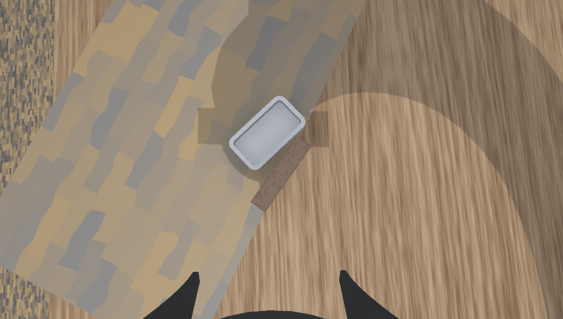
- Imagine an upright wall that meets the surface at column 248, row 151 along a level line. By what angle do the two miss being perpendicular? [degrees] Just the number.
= 0
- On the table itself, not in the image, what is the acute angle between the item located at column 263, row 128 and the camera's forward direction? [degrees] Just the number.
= 51
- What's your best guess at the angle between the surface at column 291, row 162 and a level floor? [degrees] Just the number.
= 0
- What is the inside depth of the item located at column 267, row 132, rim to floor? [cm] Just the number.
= 0.8
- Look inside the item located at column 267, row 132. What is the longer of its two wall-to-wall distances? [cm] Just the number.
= 6.5
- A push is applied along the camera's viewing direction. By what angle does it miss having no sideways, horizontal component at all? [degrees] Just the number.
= 5
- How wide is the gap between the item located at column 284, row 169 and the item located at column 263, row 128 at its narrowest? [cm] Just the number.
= 0.9
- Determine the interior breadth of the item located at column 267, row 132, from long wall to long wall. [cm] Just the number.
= 3.3
